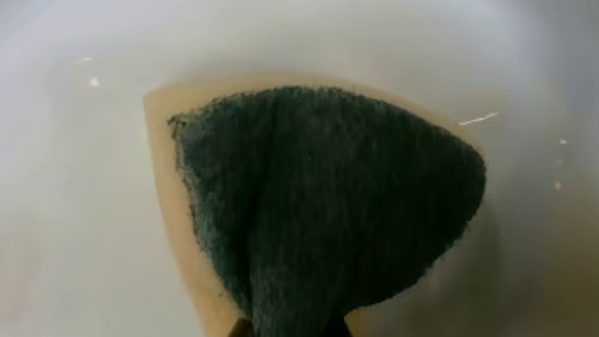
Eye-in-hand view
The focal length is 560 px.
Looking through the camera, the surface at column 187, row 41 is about one hundred fourteen millimetres away.
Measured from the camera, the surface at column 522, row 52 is one hundred twenty-two millimetres away.
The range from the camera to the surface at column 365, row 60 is one hundred nineteen millimetres.
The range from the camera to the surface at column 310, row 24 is one hundred fifteen millimetres.
